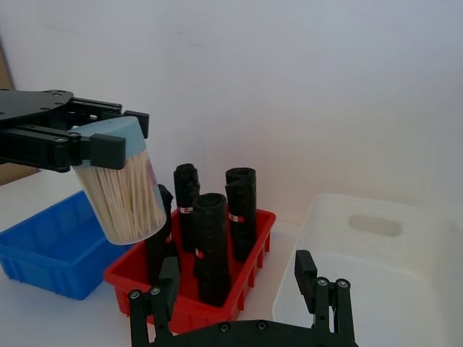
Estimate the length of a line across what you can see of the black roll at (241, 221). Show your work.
True span ≈ 15.7 cm
Endpoints: (240, 167), (242, 261)
Span in pixels = √((242 − 240)² + (261 − 167)²) = 94 px
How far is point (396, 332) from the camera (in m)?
0.355
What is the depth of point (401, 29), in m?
0.409
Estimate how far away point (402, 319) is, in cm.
37.1
